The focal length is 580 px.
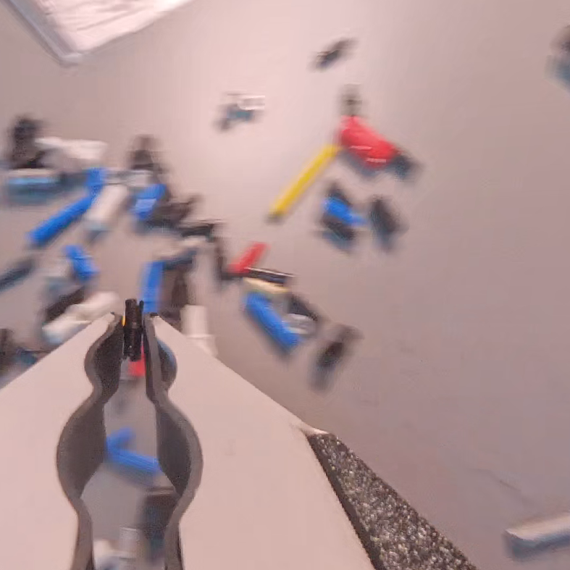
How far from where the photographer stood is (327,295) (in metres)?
0.225

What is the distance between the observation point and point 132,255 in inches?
8.29

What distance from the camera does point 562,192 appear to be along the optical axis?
0.901ft

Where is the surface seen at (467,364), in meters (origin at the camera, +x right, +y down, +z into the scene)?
(0.061, 0.031, 0.228)

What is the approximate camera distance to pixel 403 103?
0.903 ft

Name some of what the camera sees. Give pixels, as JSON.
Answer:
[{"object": "small black pin", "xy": [132, 333]}]

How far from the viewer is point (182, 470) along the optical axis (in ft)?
0.329

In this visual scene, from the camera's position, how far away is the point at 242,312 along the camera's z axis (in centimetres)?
21.3

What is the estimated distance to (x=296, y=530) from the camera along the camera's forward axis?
0.078 metres

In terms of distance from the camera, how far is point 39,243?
0.202 meters
